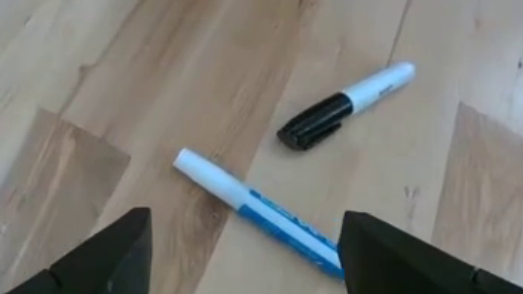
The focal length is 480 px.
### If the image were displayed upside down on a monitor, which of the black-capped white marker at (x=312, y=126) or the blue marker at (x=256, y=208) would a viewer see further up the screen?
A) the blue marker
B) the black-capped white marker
A

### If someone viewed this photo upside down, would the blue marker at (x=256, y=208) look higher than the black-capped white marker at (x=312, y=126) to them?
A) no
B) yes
B

